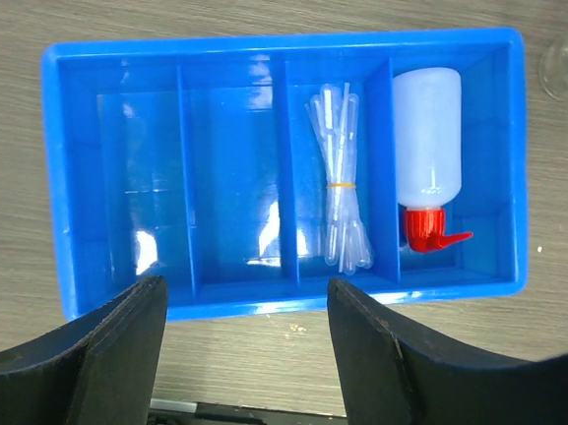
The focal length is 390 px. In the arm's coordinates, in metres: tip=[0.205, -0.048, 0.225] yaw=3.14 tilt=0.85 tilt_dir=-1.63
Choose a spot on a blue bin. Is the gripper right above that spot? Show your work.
Blue bin: pixel (187, 166)
Spot straight below the gripper: (235, 251)
Error right in the image ≈ -0.038 m
Error up in the image ≈ 0.070 m
Image right, in the arm's axes = (cos(yaw), sin(yaw)) = (cos(3.14), sin(3.14)) = (-1.000, 0.002)
Image up, in the arm's axes = (-sin(yaw), cos(yaw)) = (-0.002, -1.000)
Move = error right * image right + error up * image up = -0.038 * (-1.000, 0.002) + 0.070 * (-0.002, -1.000) = (0.038, -0.070) m
New position = tip + move = (0.205, -0.048) + (0.038, -0.070) = (0.243, -0.118) m
Length of the move = sqrt(0.038^2 + (-0.070)^2) = 0.080 m
Lined up (within 0.02 m)? 0.080 >= 0.02, so no
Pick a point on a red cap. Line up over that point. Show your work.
Red cap: pixel (425, 225)
Spot straight below the gripper: (235, 251)
Error right in the image ≈ 0.157 m
Error up in the image ≈ 0.022 m
Image right, in the arm's axes = (cos(yaw), sin(yaw)) = (cos(3.14), sin(3.14)) = (-1.000, 0.002)
Image up, in the arm's axes = (-sin(yaw), cos(yaw)) = (-0.002, -1.000)
Move = error right * image right + error up * image up = 0.157 * (-1.000, 0.002) + 0.022 * (-0.002, -1.000) = (-0.157, -0.022) m
New position = tip + move = (0.205, -0.048) + (-0.157, -0.022) = (0.048, -0.070) m
Length of the move = sqrt((-0.157)^2 + (-0.022)^2) = 0.159 m
Lined up before moving (within 0.02 m)? 0.159 >= 0.02, so no
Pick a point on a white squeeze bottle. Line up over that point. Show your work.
White squeeze bottle: pixel (427, 93)
Spot straight below the gripper: (235, 251)
Error right in the image ≈ 0.151 m
Error up in the image ≈ 0.127 m
Image right, in the arm's axes = (cos(yaw), sin(yaw)) = (cos(3.14), sin(3.14)) = (-1.000, 0.002)
Image up, in the arm's axes = (-sin(yaw), cos(yaw)) = (-0.002, -1.000)
Move = error right * image right + error up * image up = 0.151 * (-1.000, 0.002) + 0.127 * (-0.002, -1.000) = (-0.151, -0.127) m
New position = tip + move = (0.205, -0.048) + (-0.151, -0.127) = (0.054, -0.175) m
Length of the move = sqrt((-0.151)^2 + (-0.127)^2) = 0.197 m
Lined up before moving (within 0.02 m)? 0.197 >= 0.02, so no
